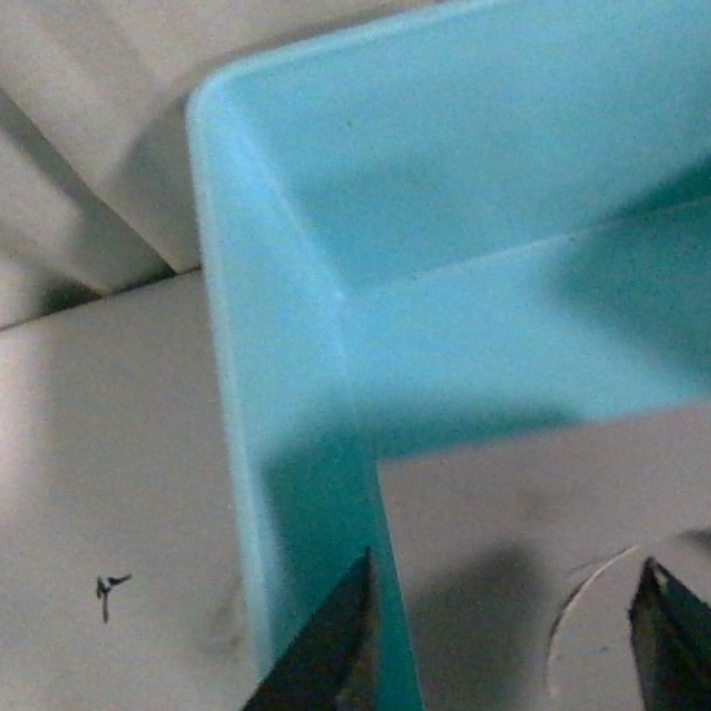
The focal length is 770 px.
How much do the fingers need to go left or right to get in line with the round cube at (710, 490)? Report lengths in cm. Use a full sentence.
The lateral move that lines the hand up with the round cube at (710, 490) is 4.2 centimetres right.
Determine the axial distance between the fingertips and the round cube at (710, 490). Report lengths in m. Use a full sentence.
Moving straight along its axis, the tool tip reaches the level of the round cube at (710, 490) after 0.031 metres.
